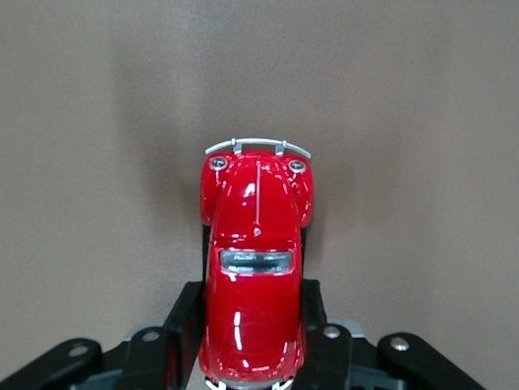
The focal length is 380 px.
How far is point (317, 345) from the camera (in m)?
0.110
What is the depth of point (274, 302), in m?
0.132
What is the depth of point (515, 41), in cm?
16.4
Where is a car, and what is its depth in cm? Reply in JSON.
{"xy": [257, 185], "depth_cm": 13.5}
